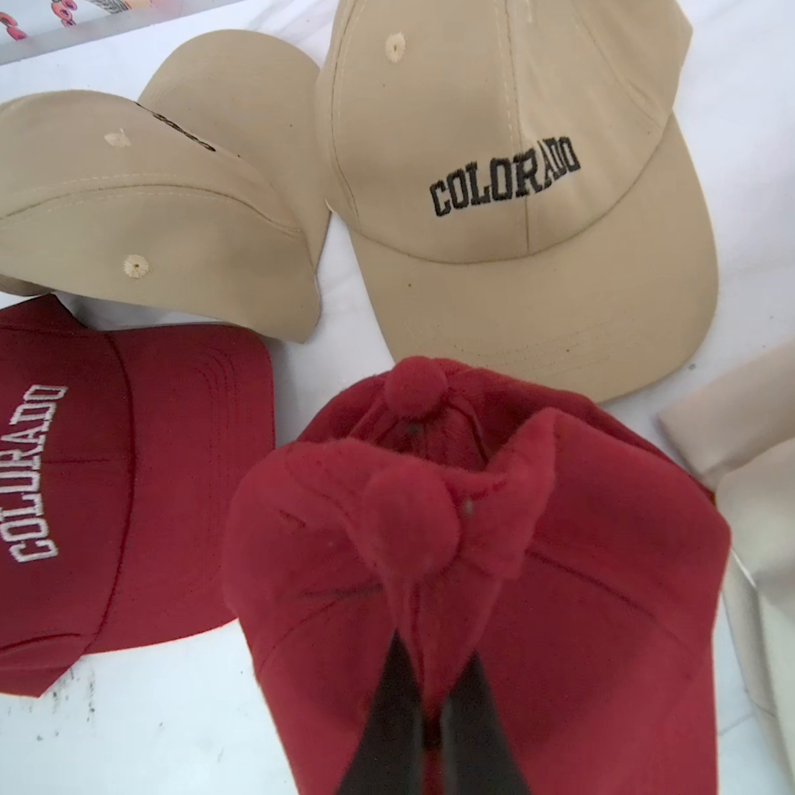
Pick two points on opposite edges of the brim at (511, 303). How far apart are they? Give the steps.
Actual size ≈ 16.2 cm
Edges: (389, 346), (711, 233)
Apparent size = √((711 − 389)² + (346 − 233)²) = 341 px
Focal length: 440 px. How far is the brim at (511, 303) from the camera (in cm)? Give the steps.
Depth = focal length × actual size / apparent size = 440 × 16.2 / 341 = 20.9 cm
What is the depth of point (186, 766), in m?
0.221
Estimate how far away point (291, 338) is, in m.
0.232
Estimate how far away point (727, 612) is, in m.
0.181
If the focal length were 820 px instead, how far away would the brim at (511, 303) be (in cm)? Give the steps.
Depth = focal length × actual size / apparent size = 820 × 16.2 / 341 = 39.0 cm
